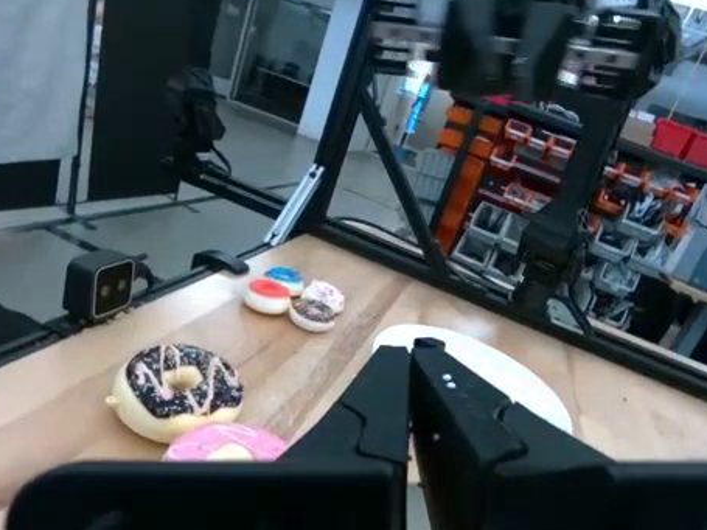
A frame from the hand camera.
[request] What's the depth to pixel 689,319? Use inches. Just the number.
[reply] 90.9
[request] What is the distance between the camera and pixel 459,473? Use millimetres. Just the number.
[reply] 67
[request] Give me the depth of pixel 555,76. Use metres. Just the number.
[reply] 0.321
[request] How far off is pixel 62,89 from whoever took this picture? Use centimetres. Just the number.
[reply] 218.0
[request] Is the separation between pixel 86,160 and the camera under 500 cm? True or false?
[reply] True.
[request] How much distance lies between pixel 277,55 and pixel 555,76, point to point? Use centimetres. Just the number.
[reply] 467.5
